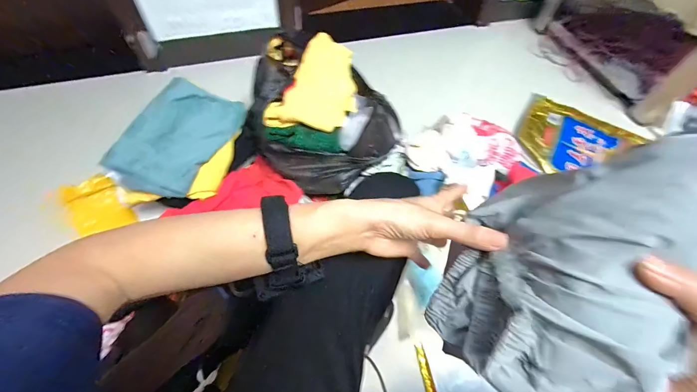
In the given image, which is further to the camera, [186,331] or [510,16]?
[510,16]

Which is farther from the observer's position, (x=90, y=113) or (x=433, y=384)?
(x=90, y=113)

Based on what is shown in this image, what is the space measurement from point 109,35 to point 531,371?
1286mm

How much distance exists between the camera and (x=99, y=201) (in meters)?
0.78

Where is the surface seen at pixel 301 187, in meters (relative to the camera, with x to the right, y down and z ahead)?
(-0.109, -0.019, 0.715)

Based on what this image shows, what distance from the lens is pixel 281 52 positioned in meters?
0.74

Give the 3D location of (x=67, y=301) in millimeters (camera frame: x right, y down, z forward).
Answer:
(-167, 63, 183)

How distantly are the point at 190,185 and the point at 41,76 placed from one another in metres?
0.62

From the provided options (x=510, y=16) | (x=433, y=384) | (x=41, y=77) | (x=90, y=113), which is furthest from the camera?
(x=510, y=16)

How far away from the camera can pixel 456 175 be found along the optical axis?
0.82 m

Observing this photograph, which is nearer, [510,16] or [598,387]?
[598,387]

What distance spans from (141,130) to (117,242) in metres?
0.49

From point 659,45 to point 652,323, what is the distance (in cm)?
137.7

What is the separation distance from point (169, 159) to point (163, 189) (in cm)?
6.3

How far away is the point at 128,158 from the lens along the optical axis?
0.60 m

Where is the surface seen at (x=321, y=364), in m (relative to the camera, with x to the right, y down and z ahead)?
(-0.031, 0.194, 0.354)

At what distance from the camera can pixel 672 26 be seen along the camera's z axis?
1.03m

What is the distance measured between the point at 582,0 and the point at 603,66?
280mm

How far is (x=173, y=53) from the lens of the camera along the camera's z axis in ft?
3.54

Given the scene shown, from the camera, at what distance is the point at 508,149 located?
0.86 m

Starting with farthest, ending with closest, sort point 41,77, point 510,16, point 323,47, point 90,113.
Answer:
point 510,16 > point 90,113 > point 41,77 > point 323,47

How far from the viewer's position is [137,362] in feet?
1.64

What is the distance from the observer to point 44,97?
90.4 centimetres
